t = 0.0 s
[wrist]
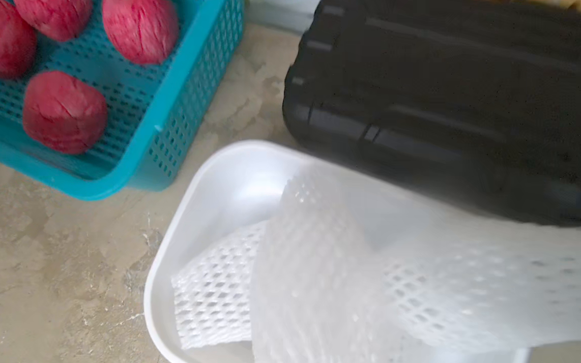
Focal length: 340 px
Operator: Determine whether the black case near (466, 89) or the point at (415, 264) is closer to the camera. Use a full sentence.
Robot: When the black case near (466, 89) and the point at (415, 264) are compared by distance to the camera, the closer is the point at (415, 264).
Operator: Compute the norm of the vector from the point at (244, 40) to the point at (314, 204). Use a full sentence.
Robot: Measured point to point, the point at (244, 40) and the point at (314, 204) are 0.235 metres apart.
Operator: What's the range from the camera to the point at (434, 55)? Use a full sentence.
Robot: The distance from the camera to the point at (434, 55) is 0.270 metres.
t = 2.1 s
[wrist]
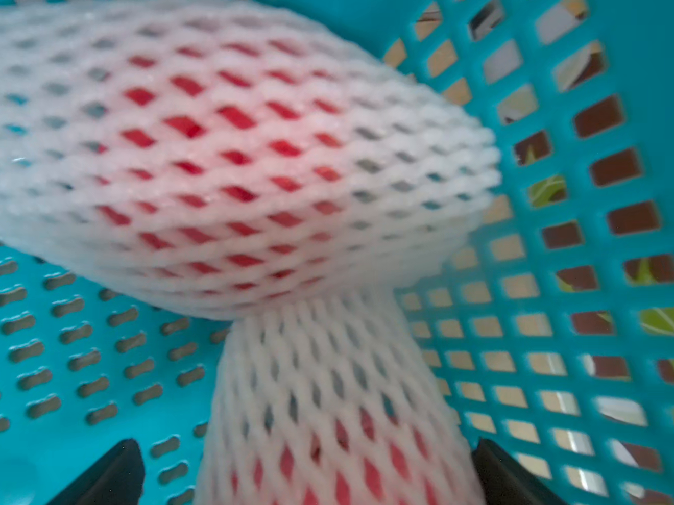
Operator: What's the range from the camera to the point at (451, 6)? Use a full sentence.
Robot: The camera's distance to the point at (451, 6) comes out to 0.094 metres.
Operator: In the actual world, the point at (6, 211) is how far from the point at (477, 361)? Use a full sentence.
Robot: The real-world distance between the point at (6, 211) and the point at (477, 361) is approximately 0.134 metres.
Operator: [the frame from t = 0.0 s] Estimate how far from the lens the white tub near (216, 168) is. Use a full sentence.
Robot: The range from the camera to the white tub near (216, 168) is 0.271 metres.
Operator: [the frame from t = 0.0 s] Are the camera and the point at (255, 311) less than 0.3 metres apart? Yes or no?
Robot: Yes
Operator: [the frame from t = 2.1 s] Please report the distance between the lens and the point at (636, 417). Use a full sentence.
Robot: The range from the camera to the point at (636, 417) is 0.089 metres.
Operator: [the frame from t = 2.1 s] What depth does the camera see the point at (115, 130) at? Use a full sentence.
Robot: The point at (115, 130) sits 0.061 metres from the camera.
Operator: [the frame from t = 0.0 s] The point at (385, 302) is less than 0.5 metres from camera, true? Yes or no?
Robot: Yes
